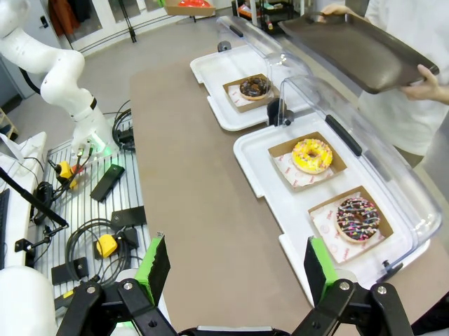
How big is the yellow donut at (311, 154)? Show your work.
Real size ≈ 9.5 cm
Opposite edges: (294, 147), (330, 165)
Apparent size = √((330 - 294)² + (165 - 147)²) = 40 px
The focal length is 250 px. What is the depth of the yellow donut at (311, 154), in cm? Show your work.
Distance = focal length · real size / apparent size = 250 · 9.5 / 40 = 59.4 cm
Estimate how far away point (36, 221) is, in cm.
76.1
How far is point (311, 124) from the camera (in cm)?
64.8
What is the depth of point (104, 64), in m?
3.032
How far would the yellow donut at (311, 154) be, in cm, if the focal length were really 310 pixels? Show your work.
Distance = focal length · real size / apparent size = 310 · 9.5 / 40 = 73.6 cm
